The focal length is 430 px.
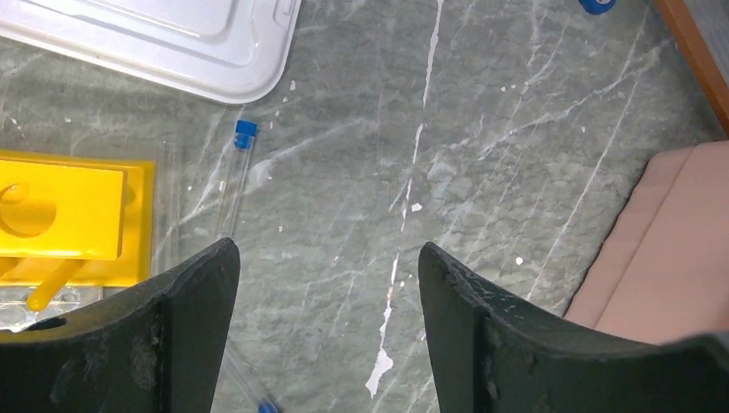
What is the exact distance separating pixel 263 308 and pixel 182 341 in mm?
204

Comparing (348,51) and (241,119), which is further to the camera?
(348,51)

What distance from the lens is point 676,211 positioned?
355 millimetres

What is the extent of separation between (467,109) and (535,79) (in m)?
0.072

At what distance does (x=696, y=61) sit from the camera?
0.394m

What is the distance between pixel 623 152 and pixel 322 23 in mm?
305

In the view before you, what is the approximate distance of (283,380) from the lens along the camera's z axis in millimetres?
307

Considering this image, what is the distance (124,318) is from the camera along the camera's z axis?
0.077 meters

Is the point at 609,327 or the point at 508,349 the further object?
the point at 609,327

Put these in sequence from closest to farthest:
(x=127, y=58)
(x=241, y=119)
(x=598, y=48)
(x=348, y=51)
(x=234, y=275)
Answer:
(x=234, y=275) → (x=127, y=58) → (x=241, y=119) → (x=348, y=51) → (x=598, y=48)

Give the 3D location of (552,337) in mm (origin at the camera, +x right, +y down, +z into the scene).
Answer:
(31, 21, 71)

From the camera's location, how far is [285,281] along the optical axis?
0.981ft

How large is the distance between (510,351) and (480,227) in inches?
11.62

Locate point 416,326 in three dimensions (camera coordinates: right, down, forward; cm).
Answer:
(4.1, 9.5, 34.3)

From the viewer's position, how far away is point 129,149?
25.3 centimetres

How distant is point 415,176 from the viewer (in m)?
0.328

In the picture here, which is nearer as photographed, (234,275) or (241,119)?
(234,275)

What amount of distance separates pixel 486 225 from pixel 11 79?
0.338 metres

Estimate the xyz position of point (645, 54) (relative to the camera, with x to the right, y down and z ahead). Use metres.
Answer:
(0.262, -0.141, 0.402)

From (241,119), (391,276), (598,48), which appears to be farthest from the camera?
(598,48)

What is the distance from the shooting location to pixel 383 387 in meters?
0.338

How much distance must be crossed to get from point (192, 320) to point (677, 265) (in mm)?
358

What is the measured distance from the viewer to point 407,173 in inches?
12.80
